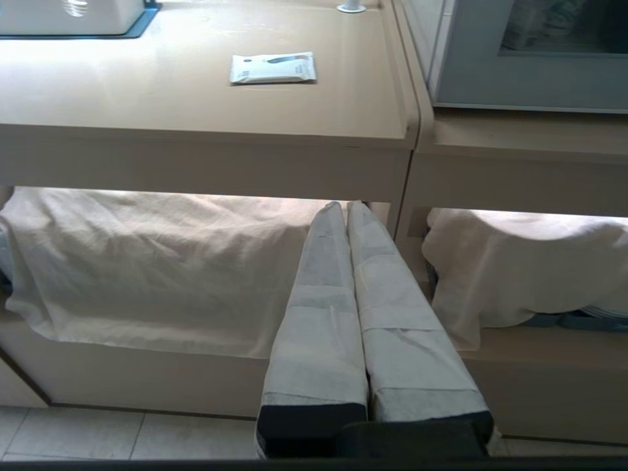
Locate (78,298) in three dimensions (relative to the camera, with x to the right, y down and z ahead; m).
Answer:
(-0.493, 0.132, 0.875)

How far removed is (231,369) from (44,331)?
0.392 m

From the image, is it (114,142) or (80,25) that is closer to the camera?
(114,142)

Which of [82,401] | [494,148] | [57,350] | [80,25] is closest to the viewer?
[494,148]

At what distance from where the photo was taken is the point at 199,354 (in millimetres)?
864

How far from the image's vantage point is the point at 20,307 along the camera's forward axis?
87.5 cm

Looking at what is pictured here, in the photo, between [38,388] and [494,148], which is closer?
[494,148]

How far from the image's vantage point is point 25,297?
87.3cm

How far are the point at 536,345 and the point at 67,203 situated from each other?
3.270ft

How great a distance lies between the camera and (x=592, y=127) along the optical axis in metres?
0.521

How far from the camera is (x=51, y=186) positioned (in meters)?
0.576

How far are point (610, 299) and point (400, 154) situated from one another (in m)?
0.605

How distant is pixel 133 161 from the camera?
53.6 centimetres

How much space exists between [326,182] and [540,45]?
0.285m

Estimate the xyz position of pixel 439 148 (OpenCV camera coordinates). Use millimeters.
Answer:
(146, -101, 498)

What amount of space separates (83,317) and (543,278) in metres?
0.918

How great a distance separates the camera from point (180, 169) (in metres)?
0.540

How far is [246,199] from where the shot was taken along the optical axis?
0.848 m

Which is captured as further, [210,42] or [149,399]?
[149,399]

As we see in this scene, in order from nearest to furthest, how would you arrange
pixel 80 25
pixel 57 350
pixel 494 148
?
pixel 494 148 < pixel 80 25 < pixel 57 350

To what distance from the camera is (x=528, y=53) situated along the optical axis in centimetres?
48.1

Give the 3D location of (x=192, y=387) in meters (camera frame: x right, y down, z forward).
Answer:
(-0.287, 0.359, 0.994)

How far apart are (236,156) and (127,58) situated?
294mm
